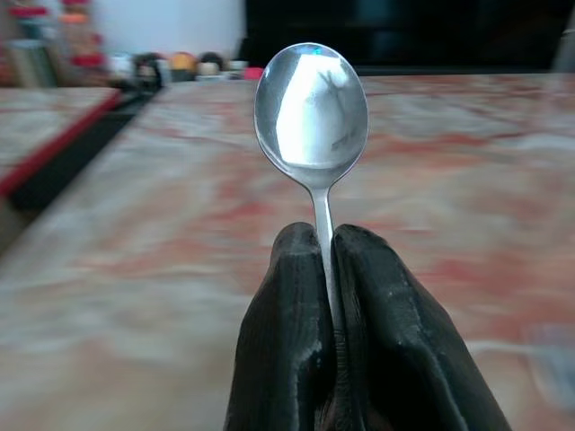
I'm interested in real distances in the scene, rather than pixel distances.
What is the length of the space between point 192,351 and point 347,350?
13.4 centimetres

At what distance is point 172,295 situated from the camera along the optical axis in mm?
215

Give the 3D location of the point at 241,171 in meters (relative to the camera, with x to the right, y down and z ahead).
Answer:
(-0.045, -0.038, 0.346)

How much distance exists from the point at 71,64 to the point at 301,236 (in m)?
1.137

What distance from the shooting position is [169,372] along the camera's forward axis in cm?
17.3

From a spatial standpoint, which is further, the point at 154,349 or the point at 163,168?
the point at 163,168

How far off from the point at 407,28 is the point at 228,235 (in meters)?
0.905

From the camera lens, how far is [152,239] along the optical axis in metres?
0.261

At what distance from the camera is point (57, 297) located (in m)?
0.216

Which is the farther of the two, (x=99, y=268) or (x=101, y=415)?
(x=99, y=268)

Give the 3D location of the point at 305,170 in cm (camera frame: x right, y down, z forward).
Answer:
(0.6, -1.4, 12.1)

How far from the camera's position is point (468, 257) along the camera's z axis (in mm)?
238

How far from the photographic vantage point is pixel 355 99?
0.124 m

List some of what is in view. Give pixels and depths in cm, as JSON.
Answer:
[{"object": "silver spoon", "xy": [312, 102], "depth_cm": 12.3}]

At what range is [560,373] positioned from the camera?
168 mm

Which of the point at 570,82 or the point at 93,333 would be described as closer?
the point at 93,333

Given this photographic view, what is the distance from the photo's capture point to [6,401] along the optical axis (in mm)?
164

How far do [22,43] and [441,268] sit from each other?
106.1 centimetres
